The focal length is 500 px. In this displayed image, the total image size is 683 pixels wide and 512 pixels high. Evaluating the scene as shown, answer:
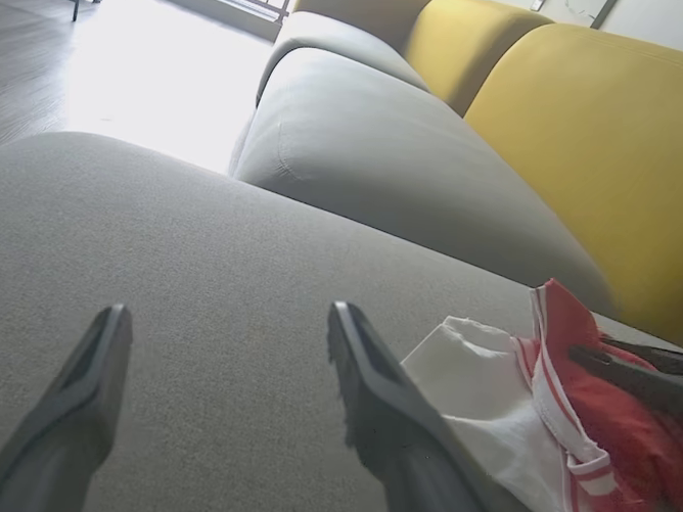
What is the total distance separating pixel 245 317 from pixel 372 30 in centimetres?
275.6

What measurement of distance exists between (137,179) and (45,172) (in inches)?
2.91

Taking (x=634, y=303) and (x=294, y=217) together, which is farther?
(x=634, y=303)

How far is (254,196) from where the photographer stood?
465 mm

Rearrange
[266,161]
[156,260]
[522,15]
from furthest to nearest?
[522,15] → [266,161] → [156,260]

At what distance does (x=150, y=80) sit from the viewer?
1843mm

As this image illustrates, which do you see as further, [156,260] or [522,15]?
[522,15]

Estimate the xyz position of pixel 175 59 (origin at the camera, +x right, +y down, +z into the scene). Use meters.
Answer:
(-0.753, -0.908, 2.222)

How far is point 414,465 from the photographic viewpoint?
7.2cm

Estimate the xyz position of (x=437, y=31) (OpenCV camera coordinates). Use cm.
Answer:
(39.7, -96.7, 231.9)

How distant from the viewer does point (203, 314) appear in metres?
0.29

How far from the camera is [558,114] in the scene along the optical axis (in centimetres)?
124.8

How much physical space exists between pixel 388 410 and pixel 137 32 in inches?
107.94

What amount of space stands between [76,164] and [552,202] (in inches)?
38.27

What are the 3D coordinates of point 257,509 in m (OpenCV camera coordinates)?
(-0.035, 0.109, 0.207)

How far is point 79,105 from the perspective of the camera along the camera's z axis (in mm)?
1379

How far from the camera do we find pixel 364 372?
3.32 inches

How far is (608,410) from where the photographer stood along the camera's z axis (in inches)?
12.82

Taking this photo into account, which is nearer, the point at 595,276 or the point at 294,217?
the point at 294,217

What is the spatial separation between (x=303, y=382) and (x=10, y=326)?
0.515 ft

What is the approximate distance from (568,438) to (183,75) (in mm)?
2141

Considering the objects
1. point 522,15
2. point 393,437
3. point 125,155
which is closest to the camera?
point 393,437

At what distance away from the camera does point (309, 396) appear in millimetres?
269
